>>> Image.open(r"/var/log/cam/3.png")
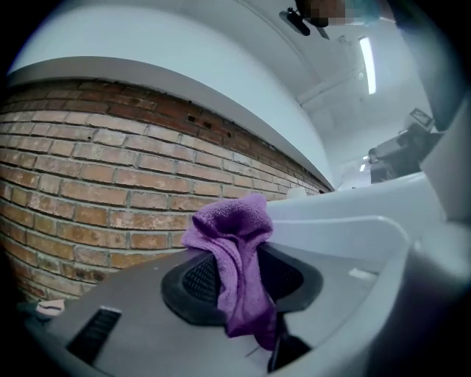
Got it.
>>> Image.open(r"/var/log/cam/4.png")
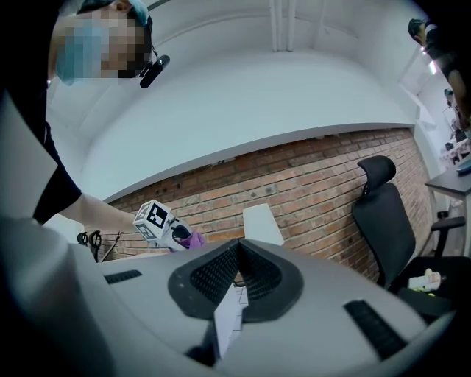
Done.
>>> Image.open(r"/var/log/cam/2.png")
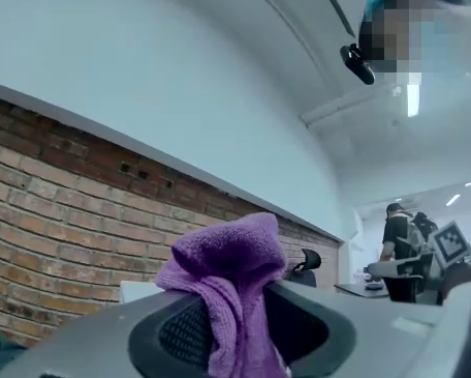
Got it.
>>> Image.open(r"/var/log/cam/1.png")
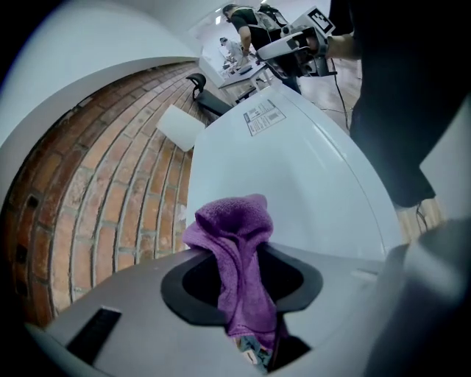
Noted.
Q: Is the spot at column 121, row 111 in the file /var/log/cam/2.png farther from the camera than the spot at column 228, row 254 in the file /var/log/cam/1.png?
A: yes
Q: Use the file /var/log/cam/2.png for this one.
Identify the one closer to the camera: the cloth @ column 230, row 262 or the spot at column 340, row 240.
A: the cloth @ column 230, row 262
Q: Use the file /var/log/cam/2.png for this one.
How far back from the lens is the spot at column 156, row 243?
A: 560 mm
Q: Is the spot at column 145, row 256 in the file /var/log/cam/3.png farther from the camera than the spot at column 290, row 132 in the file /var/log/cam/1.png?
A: yes
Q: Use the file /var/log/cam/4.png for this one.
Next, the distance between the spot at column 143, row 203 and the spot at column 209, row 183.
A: 585 mm
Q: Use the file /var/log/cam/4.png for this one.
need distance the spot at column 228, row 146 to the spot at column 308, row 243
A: 636 mm
